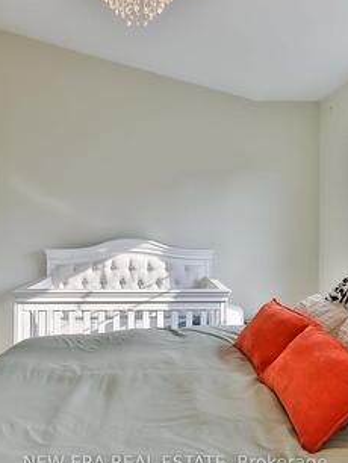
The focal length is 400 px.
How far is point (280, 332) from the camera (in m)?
1.543
